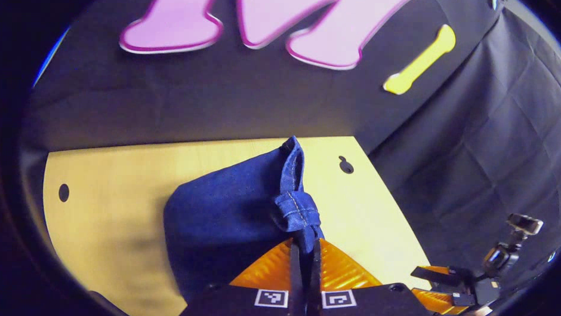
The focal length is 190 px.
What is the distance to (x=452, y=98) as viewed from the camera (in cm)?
44.2

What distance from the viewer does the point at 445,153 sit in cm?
57.2

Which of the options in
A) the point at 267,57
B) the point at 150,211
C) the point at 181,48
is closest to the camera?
the point at 181,48

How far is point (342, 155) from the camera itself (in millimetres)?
605

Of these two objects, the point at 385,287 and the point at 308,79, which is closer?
the point at 385,287

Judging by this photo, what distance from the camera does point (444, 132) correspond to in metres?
0.539

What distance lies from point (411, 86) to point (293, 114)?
32.8 centimetres

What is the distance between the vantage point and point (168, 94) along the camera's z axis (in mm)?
231

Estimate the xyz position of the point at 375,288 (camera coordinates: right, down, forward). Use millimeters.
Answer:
(38, 66, 57)

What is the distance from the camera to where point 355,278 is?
73mm

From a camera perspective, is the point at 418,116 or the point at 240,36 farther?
the point at 418,116

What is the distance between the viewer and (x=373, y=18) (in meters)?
0.176

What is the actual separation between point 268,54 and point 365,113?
1.152 ft

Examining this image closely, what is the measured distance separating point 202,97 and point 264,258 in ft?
0.867

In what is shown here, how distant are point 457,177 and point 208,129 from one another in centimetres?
89.2

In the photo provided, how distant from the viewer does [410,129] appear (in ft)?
2.053

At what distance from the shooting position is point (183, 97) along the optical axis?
0.825 ft

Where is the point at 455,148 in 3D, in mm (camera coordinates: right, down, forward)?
(697, -42, 530)

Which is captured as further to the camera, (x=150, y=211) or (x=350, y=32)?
(x=150, y=211)

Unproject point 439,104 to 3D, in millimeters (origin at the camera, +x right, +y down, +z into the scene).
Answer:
(571, -227, 490)

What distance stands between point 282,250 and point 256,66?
254mm

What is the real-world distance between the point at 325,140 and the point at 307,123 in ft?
0.550

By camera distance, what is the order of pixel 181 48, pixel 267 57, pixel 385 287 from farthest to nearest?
1. pixel 267 57
2. pixel 181 48
3. pixel 385 287
